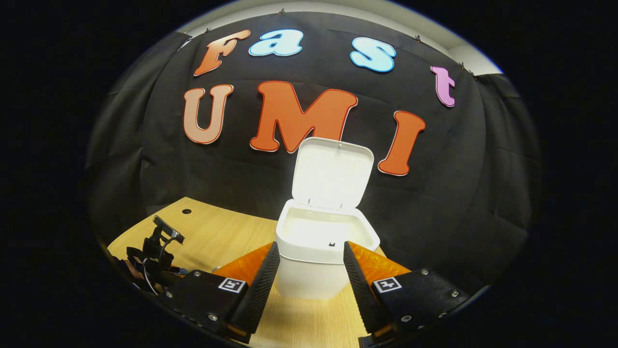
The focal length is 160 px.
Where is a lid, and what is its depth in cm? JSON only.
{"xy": [333, 161], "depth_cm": 36.3}
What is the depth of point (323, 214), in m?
0.402
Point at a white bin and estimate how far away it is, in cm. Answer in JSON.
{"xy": [322, 221], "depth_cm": 41.7}
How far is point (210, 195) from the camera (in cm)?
67.9
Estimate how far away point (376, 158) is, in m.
0.538
